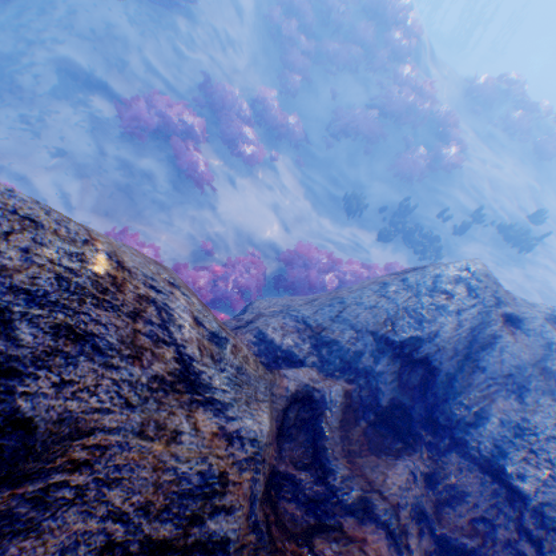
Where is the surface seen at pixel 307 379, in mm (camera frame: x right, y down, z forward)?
(275, 974, 4007)

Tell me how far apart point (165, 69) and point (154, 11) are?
6.39 feet

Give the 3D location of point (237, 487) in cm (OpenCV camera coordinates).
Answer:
(-22, 112, 220)

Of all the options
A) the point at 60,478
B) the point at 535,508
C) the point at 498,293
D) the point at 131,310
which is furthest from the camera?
the point at 498,293

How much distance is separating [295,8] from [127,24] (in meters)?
6.87

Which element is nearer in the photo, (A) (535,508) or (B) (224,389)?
(B) (224,389)

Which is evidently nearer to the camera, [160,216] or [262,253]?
[160,216]

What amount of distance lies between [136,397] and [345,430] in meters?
2.80

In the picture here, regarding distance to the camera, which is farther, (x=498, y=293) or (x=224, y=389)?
(x=498, y=293)

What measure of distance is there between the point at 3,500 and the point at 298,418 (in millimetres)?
2682

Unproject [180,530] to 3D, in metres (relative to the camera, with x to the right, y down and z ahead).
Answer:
(-0.45, 1.17, 1.88)

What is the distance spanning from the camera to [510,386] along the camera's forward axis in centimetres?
550

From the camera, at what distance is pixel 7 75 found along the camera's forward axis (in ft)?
35.7

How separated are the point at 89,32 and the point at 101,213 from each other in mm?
5741

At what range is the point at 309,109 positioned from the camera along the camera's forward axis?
54.4 ft

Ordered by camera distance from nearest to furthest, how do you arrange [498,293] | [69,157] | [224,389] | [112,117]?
[224,389], [498,293], [69,157], [112,117]

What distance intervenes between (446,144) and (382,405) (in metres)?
15.5

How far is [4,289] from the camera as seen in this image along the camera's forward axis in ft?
5.57

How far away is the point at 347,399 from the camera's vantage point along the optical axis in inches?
174

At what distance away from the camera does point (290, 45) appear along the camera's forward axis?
16.3 m

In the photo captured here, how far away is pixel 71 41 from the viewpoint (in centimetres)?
1156

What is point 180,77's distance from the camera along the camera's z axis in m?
13.0

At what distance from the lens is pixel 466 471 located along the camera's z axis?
182 inches
